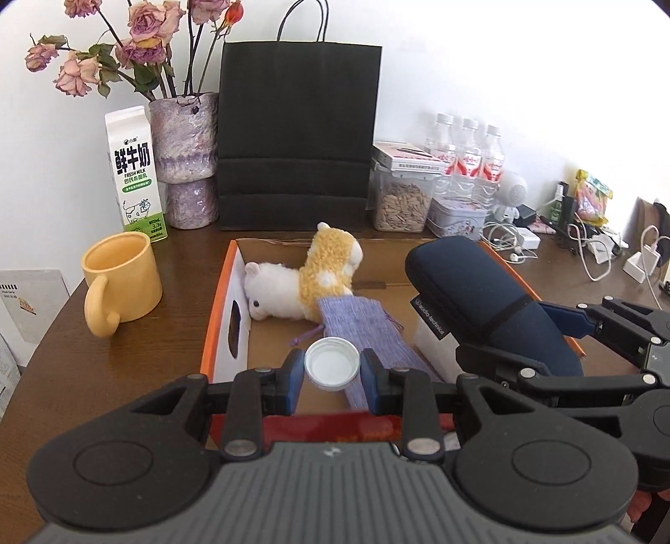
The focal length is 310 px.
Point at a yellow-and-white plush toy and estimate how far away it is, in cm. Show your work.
Position in the image: (280, 291)
Opposite edges: (249, 312), (361, 249)
Span in pixels = sqrt((361 - 249)^2 + (312 - 249)^2) = 129 px
True span ≈ 13.8 cm
Distance = focal length * true span / span in pixels = 310 * 13.8 / 129 = 33.2 cm
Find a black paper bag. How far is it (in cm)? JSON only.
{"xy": [296, 104], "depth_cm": 43.3}
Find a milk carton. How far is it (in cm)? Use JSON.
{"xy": [129, 131], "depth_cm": 36.2}
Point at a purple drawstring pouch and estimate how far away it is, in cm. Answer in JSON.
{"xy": [359, 320], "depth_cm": 30.3}
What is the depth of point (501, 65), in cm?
49.2
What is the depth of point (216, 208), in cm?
54.4
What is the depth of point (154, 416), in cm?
6.4
